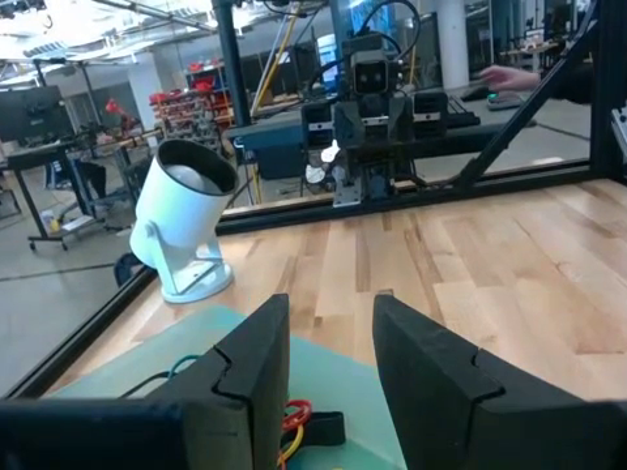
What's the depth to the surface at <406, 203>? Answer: 0.69 metres
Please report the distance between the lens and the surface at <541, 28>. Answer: 3.83 metres
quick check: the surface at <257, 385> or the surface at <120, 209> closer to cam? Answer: the surface at <257, 385>
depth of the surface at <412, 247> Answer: 0.54 metres
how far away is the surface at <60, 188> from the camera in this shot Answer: 3.74 metres
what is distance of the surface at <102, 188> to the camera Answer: 3.95 metres
